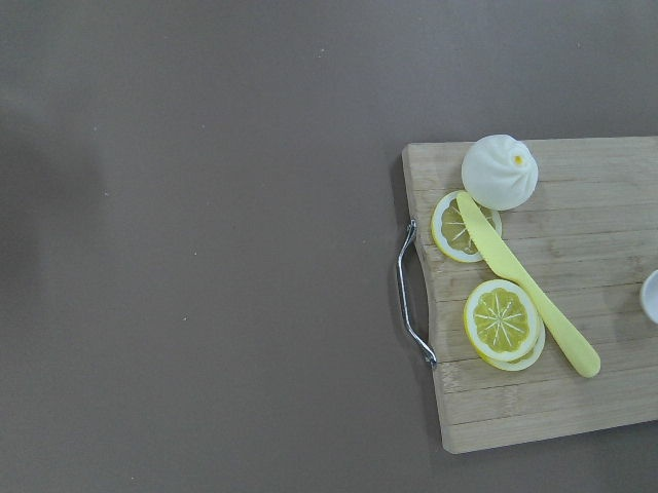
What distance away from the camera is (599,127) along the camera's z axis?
44.0 cm

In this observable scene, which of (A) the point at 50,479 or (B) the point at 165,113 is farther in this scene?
(B) the point at 165,113

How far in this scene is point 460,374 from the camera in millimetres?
355

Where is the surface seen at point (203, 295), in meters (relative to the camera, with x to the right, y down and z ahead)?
(-0.093, 0.034, 0.350)

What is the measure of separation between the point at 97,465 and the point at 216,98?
0.281 meters

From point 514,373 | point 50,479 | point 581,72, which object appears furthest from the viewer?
point 581,72

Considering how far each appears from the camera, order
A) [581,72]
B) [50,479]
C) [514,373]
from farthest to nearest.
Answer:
[581,72], [514,373], [50,479]

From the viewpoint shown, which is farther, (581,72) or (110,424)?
(581,72)

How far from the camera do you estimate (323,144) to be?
0.390m

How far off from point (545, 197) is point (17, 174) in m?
0.409

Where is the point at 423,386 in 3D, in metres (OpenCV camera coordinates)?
(0.071, 0.105, 0.364)

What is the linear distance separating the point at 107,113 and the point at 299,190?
158 millimetres

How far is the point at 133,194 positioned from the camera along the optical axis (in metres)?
0.357

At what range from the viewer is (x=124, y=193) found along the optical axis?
1.167 feet

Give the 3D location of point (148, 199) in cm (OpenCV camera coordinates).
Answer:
(-13.5, -3.7, 35.8)

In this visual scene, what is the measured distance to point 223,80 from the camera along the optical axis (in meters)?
0.387

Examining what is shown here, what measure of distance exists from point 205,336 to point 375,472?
15.8cm

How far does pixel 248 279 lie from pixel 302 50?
0.200 metres

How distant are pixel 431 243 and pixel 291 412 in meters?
0.164

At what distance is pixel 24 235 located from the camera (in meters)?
0.338

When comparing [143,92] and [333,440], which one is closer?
[333,440]

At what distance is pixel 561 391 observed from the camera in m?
0.366

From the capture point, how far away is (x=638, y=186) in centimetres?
41.7
